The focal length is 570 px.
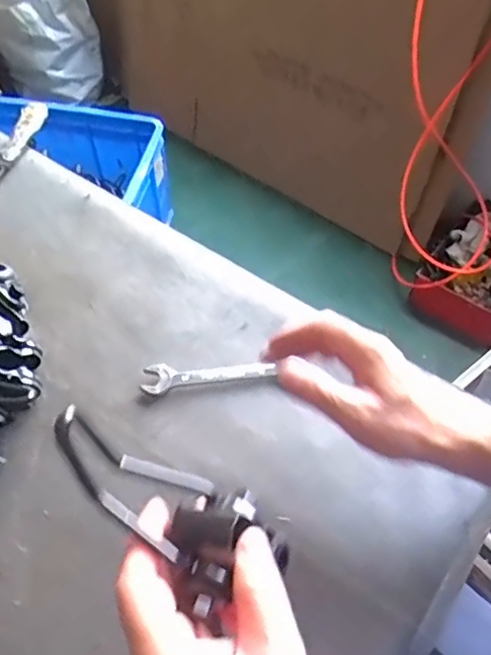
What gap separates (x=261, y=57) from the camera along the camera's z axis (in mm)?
1589

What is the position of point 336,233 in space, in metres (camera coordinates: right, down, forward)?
(0.279, -0.278, 1.712)

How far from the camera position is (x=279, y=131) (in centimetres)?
169.2

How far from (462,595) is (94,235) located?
522 millimetres

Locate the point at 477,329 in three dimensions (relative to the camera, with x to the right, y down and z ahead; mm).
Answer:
(626, 8, 1477)

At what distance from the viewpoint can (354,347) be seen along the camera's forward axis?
0.374 m

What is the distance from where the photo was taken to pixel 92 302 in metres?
0.584

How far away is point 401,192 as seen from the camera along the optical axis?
145.7 centimetres

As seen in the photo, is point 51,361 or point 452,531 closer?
point 452,531

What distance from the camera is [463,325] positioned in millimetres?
1503

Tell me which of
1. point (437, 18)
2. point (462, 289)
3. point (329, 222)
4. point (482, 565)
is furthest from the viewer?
point (329, 222)

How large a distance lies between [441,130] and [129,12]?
110.8cm

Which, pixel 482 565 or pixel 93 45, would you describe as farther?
pixel 93 45

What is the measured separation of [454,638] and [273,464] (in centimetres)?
22.2

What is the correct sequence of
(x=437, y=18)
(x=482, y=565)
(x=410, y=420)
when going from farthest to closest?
(x=437, y=18) > (x=482, y=565) > (x=410, y=420)

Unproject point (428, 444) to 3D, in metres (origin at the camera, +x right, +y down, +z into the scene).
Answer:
(0.119, 0.077, 0.353)

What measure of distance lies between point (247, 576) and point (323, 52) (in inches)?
54.88

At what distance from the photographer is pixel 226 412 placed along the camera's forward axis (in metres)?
0.494

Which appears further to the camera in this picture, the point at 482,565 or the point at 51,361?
the point at 482,565

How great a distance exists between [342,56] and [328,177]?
0.358 meters

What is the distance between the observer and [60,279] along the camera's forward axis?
0.600 m

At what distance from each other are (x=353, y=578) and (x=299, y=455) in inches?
4.18

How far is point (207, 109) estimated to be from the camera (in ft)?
6.144
